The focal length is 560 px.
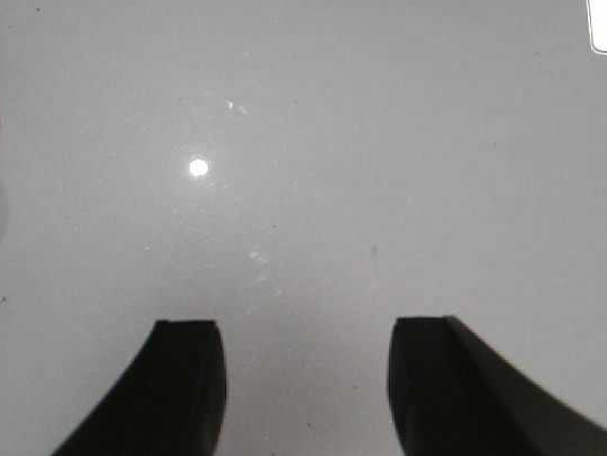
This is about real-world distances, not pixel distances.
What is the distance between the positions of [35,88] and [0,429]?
0.21m

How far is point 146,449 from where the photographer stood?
0.08 metres

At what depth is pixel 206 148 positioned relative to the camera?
0.34m

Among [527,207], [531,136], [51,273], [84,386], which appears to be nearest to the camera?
[84,386]

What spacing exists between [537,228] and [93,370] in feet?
0.82

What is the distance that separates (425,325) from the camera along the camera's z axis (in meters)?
0.11

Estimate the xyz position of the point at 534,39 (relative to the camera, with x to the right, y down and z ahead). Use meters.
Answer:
(0.158, -0.129, 0.383)

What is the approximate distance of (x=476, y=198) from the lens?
0.33m

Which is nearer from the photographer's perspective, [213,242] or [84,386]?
[84,386]

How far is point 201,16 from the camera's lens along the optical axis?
1.275 feet

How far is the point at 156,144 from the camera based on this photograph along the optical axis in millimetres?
340

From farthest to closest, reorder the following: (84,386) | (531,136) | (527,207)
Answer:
1. (531,136)
2. (527,207)
3. (84,386)

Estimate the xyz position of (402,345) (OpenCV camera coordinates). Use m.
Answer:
(0.019, 0.022, 0.105)

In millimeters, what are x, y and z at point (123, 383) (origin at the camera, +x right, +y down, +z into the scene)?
(-29, 25, 92)

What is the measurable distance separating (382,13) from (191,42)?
136 millimetres

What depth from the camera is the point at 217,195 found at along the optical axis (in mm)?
325

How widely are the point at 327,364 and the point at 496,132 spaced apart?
17.9cm

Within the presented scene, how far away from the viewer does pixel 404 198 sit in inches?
12.84

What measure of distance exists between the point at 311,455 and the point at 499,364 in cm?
19.4

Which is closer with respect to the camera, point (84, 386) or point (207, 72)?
point (84, 386)

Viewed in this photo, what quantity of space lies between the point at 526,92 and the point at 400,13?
103mm

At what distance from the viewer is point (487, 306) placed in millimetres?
298

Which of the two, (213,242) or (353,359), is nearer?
(353,359)
